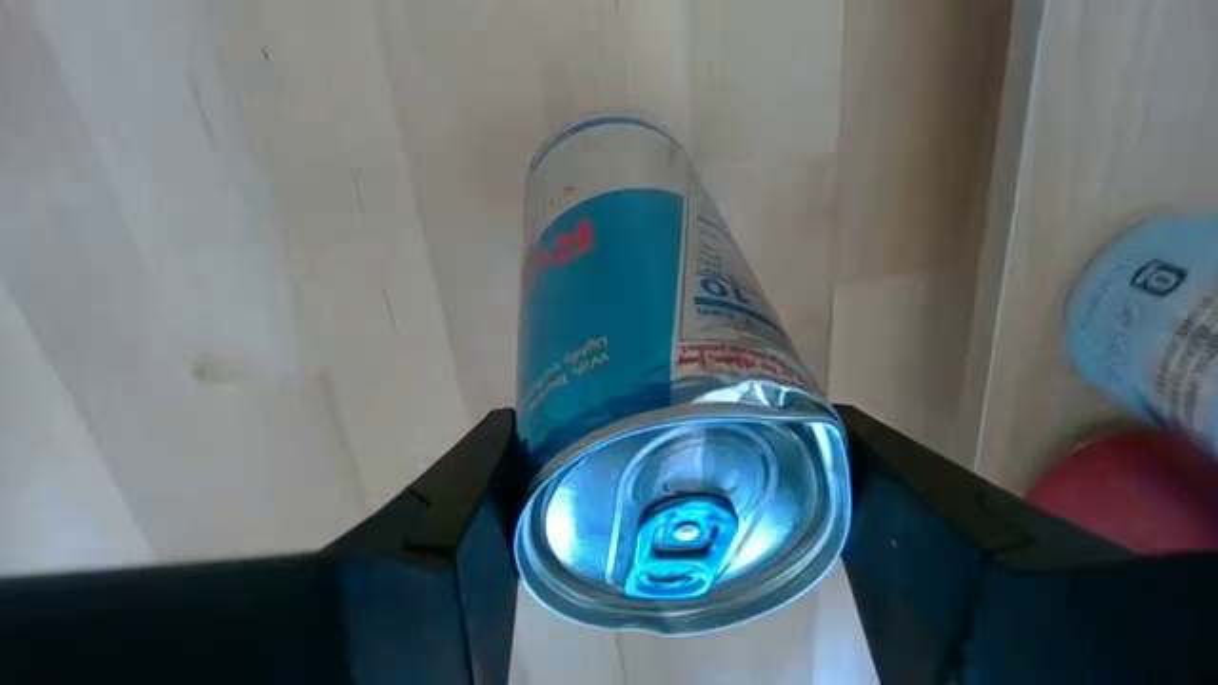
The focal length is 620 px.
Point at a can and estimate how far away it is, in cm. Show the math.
Pixel: (682, 524)
Edges: (518, 372), (811, 378)
Size in pixels = √((811 - 518)² + (378 - 372)²) = 293 px
True size ≈ 4.6 cm
Distance from the camera = focal length · true size / size in pixels = 620 · 4.6 / 293 = 9.7 cm
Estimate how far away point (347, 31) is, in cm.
17.9
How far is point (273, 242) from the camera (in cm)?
20.3
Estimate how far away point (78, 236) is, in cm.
19.8
